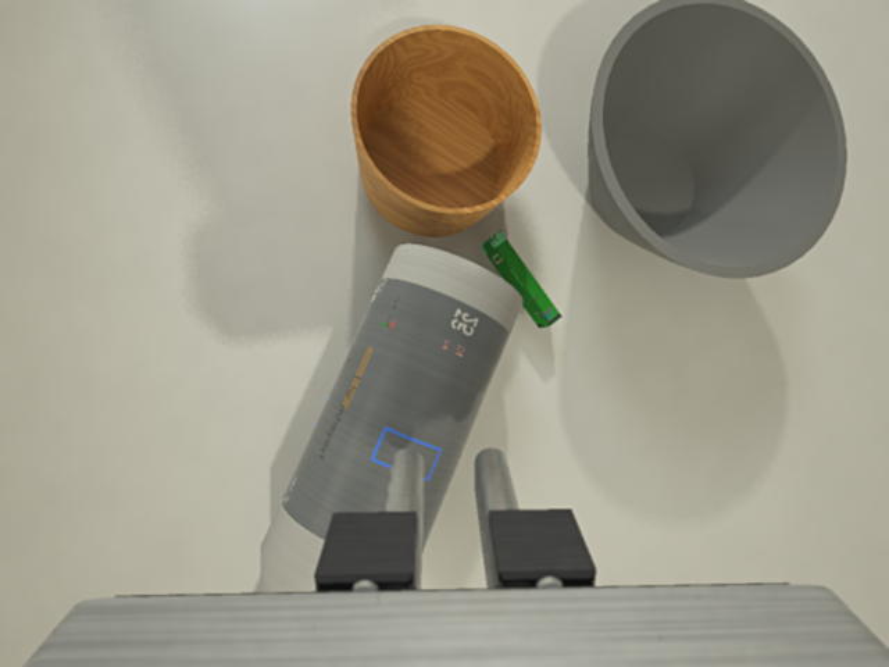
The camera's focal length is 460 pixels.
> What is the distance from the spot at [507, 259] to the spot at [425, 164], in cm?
~6.1 cm
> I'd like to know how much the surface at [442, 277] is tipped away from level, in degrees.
~18 deg
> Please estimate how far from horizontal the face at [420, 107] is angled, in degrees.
~0 deg
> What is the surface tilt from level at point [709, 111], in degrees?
~62 deg
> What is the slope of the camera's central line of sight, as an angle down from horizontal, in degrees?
~78 deg
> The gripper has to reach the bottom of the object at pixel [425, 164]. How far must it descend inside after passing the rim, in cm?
~4.1 cm
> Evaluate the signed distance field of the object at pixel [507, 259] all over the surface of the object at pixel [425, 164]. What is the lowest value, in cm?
~0.9 cm
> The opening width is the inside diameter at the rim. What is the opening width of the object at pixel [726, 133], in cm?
~11.3 cm
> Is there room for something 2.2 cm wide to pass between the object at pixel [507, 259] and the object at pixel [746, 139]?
yes
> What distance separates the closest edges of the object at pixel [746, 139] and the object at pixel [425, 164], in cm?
~1.9 cm
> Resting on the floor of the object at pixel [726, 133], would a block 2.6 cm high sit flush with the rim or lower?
yes
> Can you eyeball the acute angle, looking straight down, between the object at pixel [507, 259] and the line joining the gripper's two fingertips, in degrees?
~54 deg
